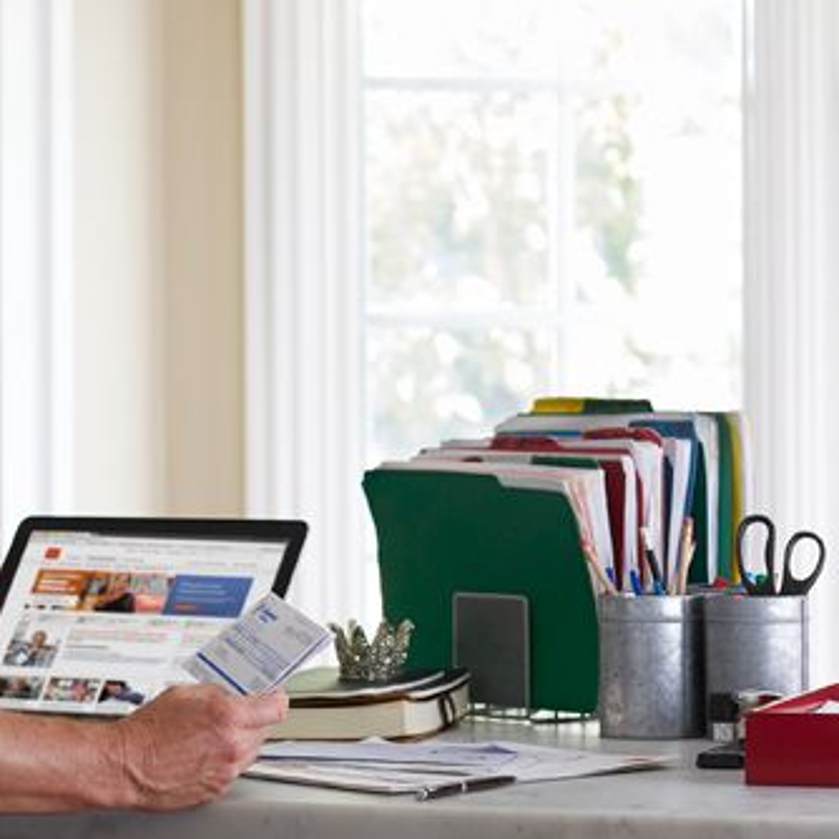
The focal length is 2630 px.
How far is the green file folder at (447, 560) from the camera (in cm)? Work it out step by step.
Edges: (528, 477), (529, 707)
True size across the line of sight ~ 21.9 cm
Apparent size = sqrt((529 - 528)**2 + (707 - 477)**2) = 230 px
Distance = focal length * true size / apparent size = 2630 * 21.9 / 230 = 250.4 cm
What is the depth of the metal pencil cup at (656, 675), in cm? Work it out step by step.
Edges: (650, 594), (650, 740)
True size across the line of sight ~ 13.1 cm
Apparent size = 740 - 594 = 146 px
Distance = focal length * true size / apparent size = 2630 * 13.1 / 146 = 236.0 cm
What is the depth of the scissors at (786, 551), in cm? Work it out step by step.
Edges: (734, 554), (831, 554)
True size across the line of sight ~ 8.9 cm
Apparent size = 831 - 734 = 97 px
Distance = focal length * true size / apparent size = 2630 * 8.9 / 97 = 241.3 cm
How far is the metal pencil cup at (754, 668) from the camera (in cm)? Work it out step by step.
Edges: (726, 592), (726, 739)
True size across the line of sight ~ 13.1 cm
Apparent size = 739 - 592 = 147 px
Distance = focal length * true size / apparent size = 2630 * 13.1 / 147 = 234.4 cm
